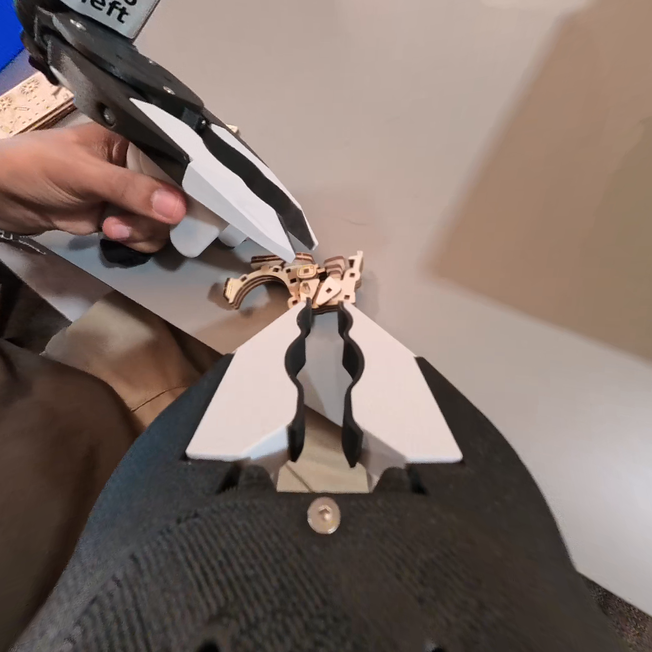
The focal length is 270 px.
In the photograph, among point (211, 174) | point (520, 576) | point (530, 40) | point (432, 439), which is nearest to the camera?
point (520, 576)

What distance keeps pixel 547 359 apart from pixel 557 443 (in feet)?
0.14

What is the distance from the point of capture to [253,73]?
0.27 metres

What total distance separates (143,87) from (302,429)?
0.599 feet

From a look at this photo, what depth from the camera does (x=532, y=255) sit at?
16.3 cm

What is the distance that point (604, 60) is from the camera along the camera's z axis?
0.19 meters

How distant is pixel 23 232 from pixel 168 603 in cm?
27.1

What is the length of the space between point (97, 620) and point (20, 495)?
0.20 metres

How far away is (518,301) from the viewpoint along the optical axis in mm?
157

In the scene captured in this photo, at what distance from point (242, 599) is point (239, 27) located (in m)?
0.45

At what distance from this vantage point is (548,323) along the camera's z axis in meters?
0.15

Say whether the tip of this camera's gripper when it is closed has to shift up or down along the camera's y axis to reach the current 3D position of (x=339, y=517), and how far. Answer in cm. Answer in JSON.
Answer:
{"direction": "down", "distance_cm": 5.0}

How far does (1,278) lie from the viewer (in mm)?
1089

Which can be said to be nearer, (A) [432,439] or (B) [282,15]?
(A) [432,439]

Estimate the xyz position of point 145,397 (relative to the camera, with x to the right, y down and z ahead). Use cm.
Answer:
(-17.2, 6.9, 26.2)

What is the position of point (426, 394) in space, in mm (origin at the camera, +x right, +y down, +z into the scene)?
(29, 20, 79)

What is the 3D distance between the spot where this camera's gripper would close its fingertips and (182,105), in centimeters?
14.2

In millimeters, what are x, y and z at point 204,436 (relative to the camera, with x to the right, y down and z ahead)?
(-30, 27, 68)

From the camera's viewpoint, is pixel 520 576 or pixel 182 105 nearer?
pixel 520 576

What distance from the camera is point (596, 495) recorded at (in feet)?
0.41

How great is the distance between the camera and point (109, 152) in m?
0.16

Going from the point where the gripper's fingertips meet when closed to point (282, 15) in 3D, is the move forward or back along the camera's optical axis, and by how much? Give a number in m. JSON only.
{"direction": "forward", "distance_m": 0.134}

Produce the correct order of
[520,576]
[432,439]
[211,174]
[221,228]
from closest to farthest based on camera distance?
[520,576], [432,439], [211,174], [221,228]

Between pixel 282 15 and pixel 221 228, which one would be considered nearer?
pixel 221 228

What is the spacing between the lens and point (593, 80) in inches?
7.54

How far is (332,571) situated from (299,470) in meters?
0.17

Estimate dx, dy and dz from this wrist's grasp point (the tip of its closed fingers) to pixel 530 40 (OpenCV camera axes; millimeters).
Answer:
(159, -207, 60)
